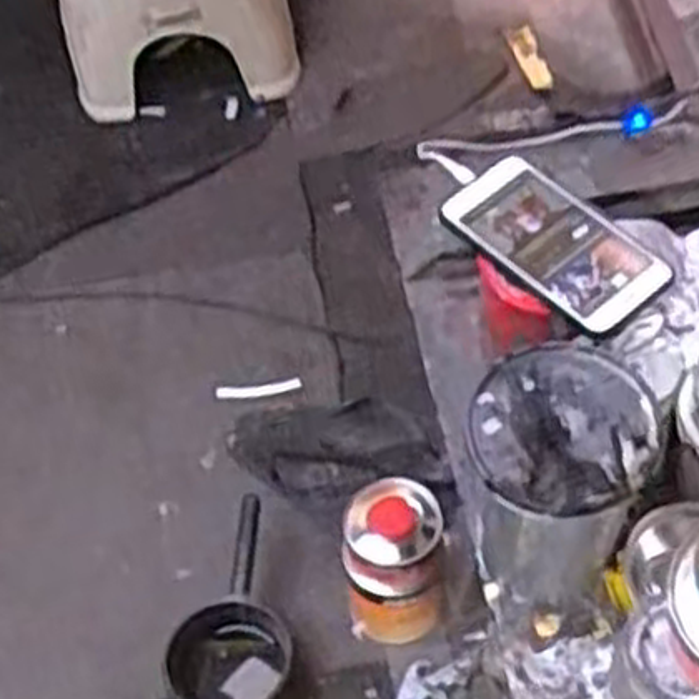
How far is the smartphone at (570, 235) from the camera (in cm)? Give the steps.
Opposite edges: (469, 182), (640, 311)
Real span parallel to the image plane: about 14.7 cm
Apparent span = sqrt((640 - 469)^2 + (311 - 182)^2) = 214 px
Focal length: about 1240 px
Depth = focal length * real span / apparent span = 1240 * 14.7 / 214 = 85.2 cm
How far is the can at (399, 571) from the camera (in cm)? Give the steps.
Opposite edges: (392, 477), (394, 645)
Real span parallel to the image plane: about 18.6 cm
Apparent span = sqrt((394 - 392)^2 + (645 - 477)^2) = 168 px
Depth = focal length * real span / apparent span = 1240 * 18.6 / 168 = 137.3 cm
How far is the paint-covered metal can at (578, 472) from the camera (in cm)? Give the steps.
Opposite edges: (553, 342), (553, 635)
Real span parallel to the image plane: about 19.1 cm
Apparent span = 635 - 342 = 293 px
Depth = focal length * real span / apparent span = 1240 * 19.1 / 293 = 80.8 cm
